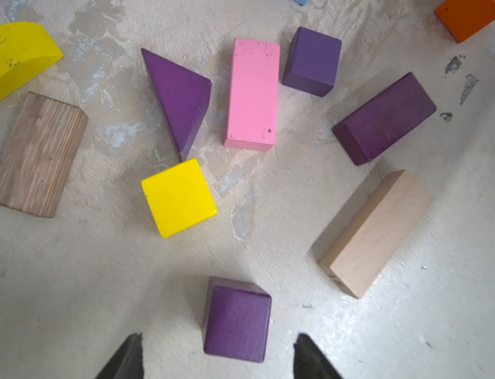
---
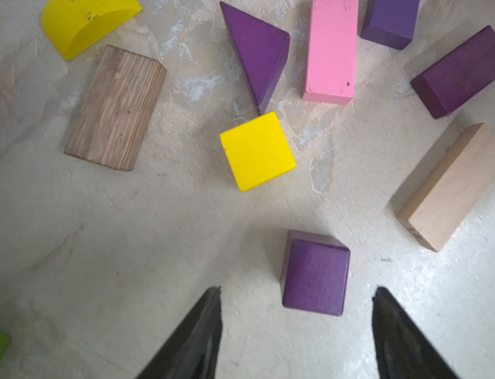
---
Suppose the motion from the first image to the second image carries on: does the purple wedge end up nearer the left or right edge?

right

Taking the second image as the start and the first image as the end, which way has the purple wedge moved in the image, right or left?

left

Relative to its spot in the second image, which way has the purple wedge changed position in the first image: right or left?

left

